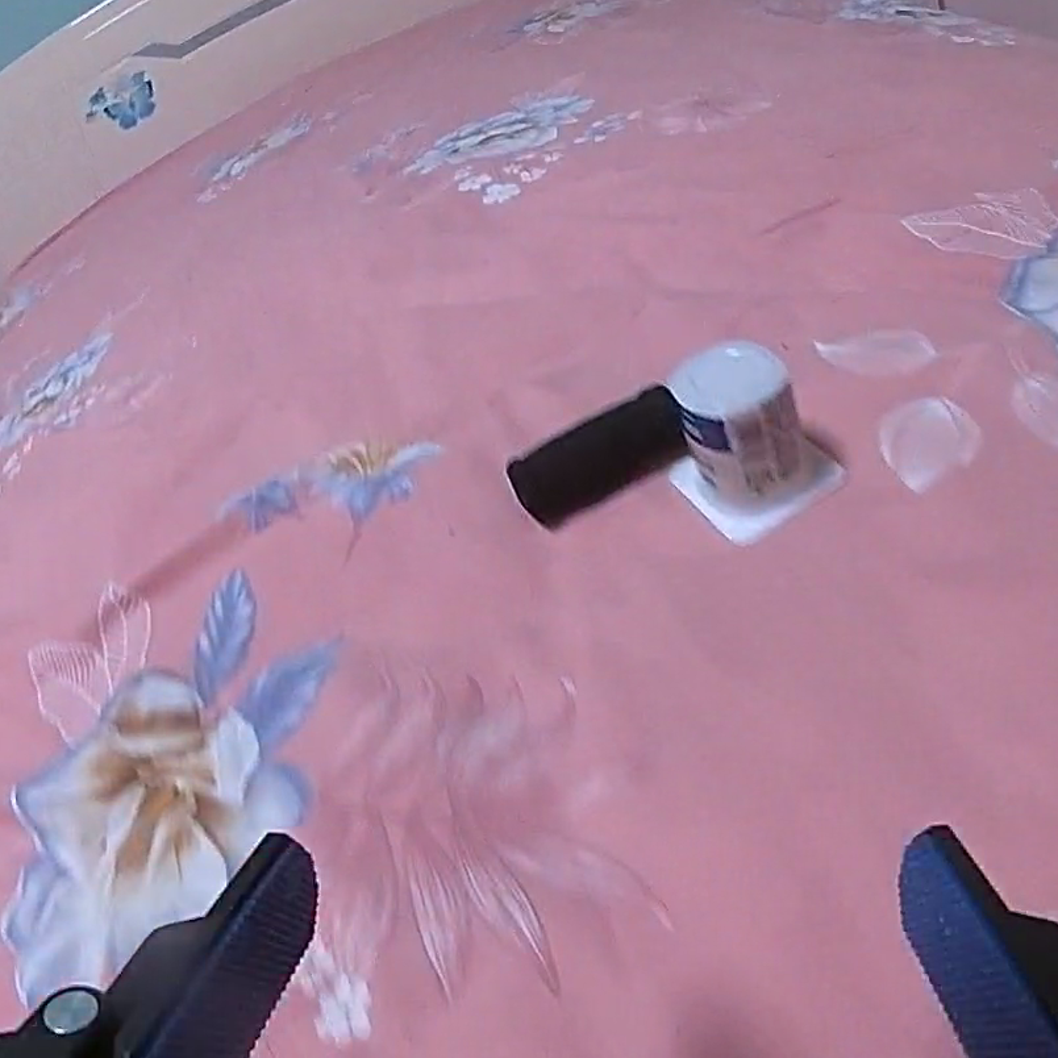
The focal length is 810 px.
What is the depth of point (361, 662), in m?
0.347
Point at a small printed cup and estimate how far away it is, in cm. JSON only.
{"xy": [741, 425], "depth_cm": 30.9}
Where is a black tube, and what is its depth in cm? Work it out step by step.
Position in the image: (596, 458)
Edges: (581, 421), (619, 492)
Size in the image = sqrt((619 - 581)^2 + (492 - 421)^2) = 81 px
Actual size ≈ 3.8 cm
Depth = focal length * actual size / size in the image = 810 * 3.8 / 81 = 38.0 cm
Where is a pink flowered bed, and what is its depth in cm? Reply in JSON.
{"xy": [738, 307], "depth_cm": 44.2}
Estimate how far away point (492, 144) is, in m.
0.760
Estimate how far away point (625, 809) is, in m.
0.269
